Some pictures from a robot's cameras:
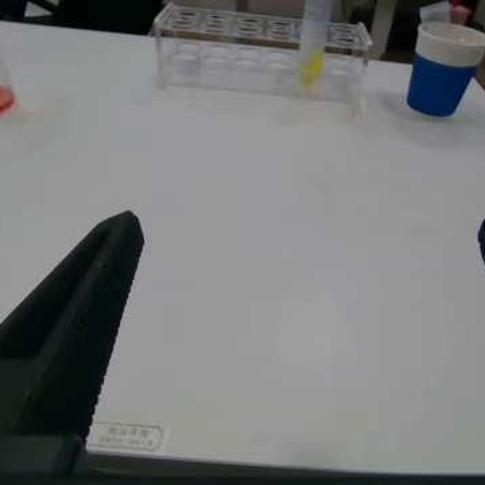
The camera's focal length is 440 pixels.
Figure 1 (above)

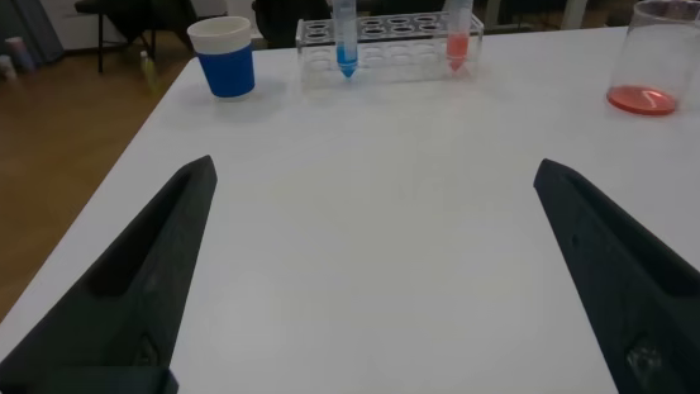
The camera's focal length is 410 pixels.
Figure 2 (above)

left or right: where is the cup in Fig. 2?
left
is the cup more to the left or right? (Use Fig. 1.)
right
